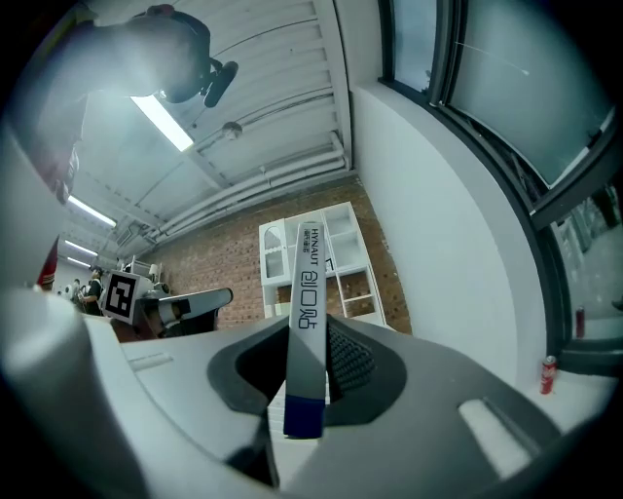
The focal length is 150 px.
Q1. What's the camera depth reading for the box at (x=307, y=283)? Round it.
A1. 0.1 m

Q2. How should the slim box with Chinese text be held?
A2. Grip it gently so that its sides aren't crushed.

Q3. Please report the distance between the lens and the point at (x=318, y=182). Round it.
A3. 2.0 m

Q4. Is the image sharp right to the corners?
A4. No, the fisheye view is dark at the corners and hazy on the left side.

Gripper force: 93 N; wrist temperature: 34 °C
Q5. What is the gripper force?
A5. The gripper force is 93 N.

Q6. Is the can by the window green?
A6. No, it's red.

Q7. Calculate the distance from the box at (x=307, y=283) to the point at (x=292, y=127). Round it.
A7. 2.0 m

